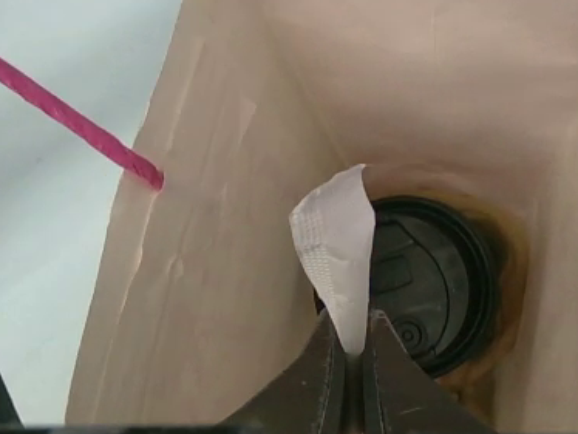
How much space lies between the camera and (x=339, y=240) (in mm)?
138

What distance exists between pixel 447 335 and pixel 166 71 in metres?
0.17

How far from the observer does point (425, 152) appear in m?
0.27

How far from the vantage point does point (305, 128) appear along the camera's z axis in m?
0.24

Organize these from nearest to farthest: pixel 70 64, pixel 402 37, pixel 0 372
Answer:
pixel 402 37 < pixel 0 372 < pixel 70 64

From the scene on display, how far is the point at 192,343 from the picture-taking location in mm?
190

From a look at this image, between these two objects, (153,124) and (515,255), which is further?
(515,255)

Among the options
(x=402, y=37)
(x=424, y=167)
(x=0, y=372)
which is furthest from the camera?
(x=0, y=372)

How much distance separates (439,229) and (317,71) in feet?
0.32

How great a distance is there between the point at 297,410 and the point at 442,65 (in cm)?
14.4

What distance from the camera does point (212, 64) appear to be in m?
0.17

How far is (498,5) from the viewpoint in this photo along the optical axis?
0.16 metres

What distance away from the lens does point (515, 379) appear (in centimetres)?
28.8

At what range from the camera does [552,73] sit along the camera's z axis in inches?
7.11

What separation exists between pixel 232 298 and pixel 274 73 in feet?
0.26

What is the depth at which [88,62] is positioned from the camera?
0.48m

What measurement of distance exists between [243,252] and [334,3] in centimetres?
8.8

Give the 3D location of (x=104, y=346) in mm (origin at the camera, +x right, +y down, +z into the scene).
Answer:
(-44, 31, 149)

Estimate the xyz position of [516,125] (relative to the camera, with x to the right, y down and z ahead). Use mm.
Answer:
(86, -35, 223)

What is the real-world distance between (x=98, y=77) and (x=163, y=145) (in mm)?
341

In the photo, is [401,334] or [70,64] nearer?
[401,334]

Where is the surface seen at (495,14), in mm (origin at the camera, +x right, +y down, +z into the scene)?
(57, -56, 164)

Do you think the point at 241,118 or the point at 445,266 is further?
the point at 445,266
